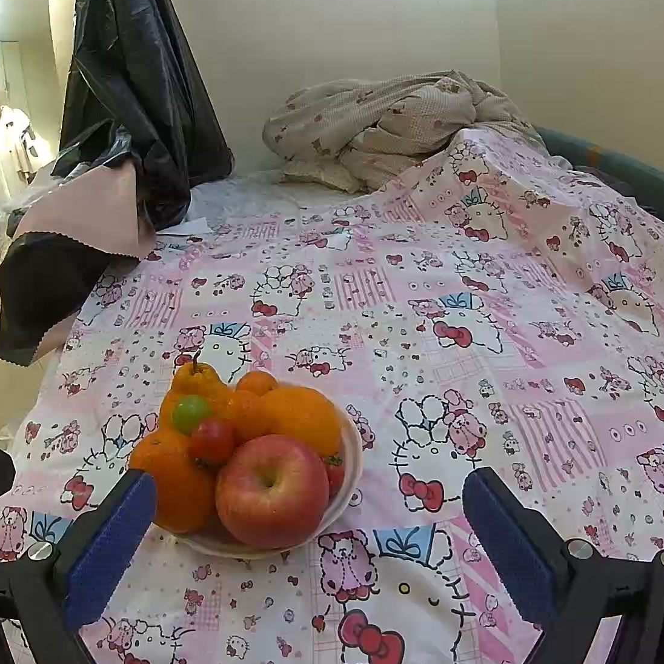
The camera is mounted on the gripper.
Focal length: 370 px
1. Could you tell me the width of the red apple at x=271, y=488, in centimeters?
Roughly 7.6 cm.
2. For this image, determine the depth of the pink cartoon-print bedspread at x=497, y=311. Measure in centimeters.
Maybe 46.8 cm.
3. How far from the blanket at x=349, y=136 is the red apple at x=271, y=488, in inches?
Straight line: 40.9 in.
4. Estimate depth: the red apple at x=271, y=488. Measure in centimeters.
Close to 23.5 cm.
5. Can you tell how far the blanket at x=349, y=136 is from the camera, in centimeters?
93.9 cm, roughly.
